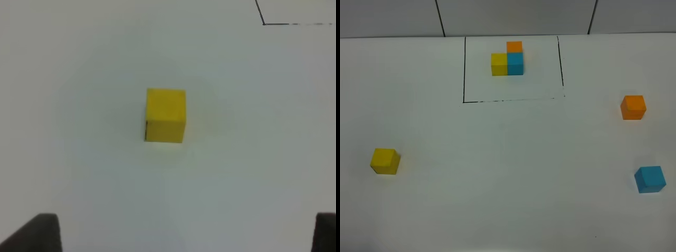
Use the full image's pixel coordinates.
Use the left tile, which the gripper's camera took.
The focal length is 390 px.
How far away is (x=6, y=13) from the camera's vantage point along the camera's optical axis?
49.7cm

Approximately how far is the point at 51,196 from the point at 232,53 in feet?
0.890

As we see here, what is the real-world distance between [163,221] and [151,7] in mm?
294

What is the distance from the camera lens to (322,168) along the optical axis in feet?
1.327

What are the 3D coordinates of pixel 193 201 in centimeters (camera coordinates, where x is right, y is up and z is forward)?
(2.4, -7.2, 37.3)

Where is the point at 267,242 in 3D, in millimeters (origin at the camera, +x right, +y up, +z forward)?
(90, -105, 356)

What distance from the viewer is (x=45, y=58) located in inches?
18.13

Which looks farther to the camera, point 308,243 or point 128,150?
point 128,150

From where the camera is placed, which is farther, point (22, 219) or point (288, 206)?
point (288, 206)

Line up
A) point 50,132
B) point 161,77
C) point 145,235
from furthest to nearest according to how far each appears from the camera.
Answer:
point 161,77 → point 50,132 → point 145,235

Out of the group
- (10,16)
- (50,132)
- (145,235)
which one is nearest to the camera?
(145,235)

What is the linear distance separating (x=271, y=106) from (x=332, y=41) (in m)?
0.147

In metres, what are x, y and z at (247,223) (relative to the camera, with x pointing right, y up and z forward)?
(0.073, -0.091, 0.365)

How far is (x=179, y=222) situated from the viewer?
0.361 m

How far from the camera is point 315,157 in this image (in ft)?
1.350

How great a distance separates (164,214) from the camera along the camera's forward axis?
364 millimetres

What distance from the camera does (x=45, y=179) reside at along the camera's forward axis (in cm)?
37.5

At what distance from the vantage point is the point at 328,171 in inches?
15.84

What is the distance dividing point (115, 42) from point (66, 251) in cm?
25.5

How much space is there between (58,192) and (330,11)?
16.93 inches

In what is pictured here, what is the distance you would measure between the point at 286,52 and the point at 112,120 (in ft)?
0.782

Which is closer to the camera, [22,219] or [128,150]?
[22,219]

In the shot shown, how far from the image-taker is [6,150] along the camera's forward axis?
0.390 metres
